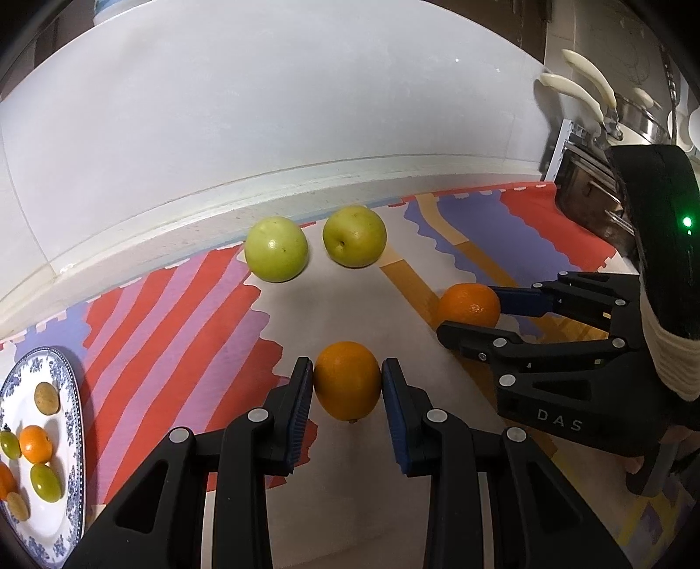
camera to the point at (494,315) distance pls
About 151 millimeters.
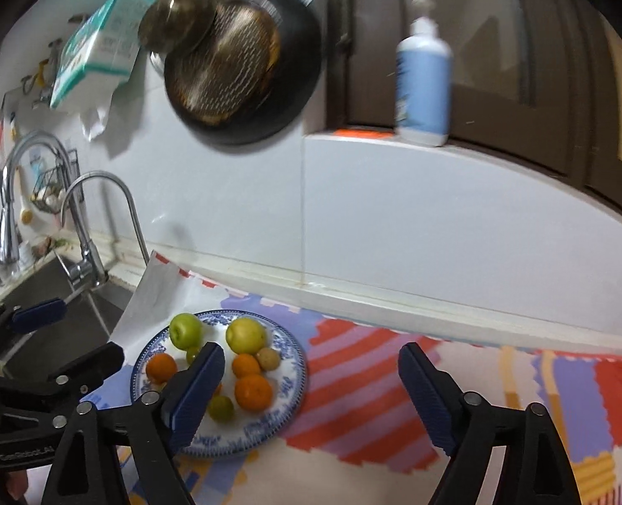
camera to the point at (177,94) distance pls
About 251 millimeters.
